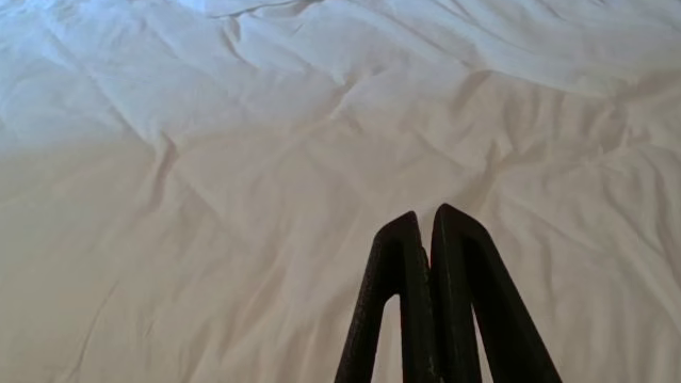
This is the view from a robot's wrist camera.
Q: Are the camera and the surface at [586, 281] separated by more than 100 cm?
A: No
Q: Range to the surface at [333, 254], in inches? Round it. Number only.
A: 22
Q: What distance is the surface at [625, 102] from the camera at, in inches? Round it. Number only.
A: 29
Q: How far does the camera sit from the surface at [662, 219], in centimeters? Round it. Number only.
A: 59
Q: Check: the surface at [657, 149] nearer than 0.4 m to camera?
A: No
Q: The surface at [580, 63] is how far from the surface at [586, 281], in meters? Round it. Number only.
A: 0.36
